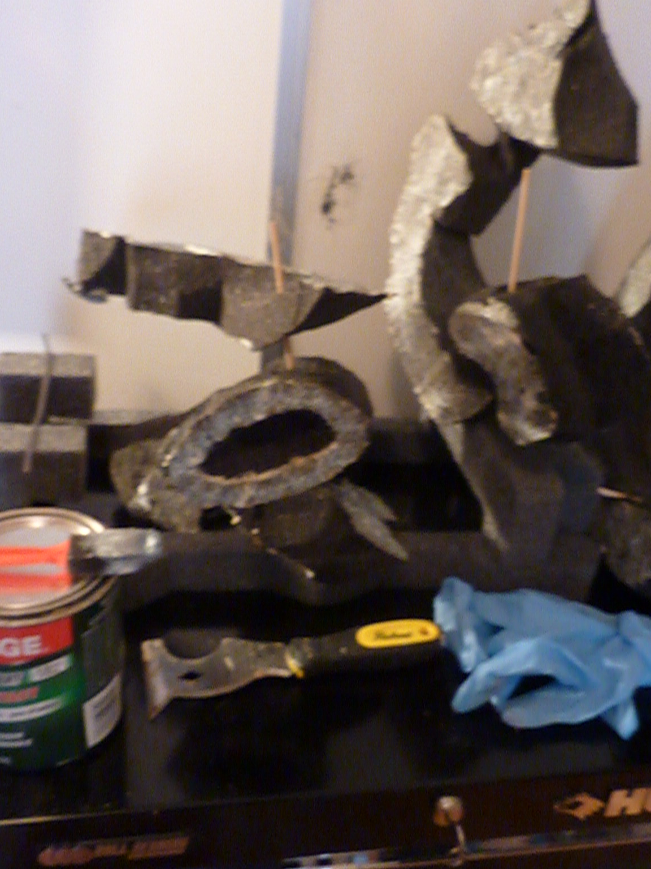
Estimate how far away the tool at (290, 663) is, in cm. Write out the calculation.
Edges: (145, 678), (440, 641)
Actual size parallel to the image plane ≈ 20.9 cm
Size in the image = sqrt((440 - 145)^2 + (678 - 641)^2) = 297 px
Focal length ≈ 840 px
Depth = focal length * actual size / size in the image = 840 * 20.9 / 297 = 59.1 cm
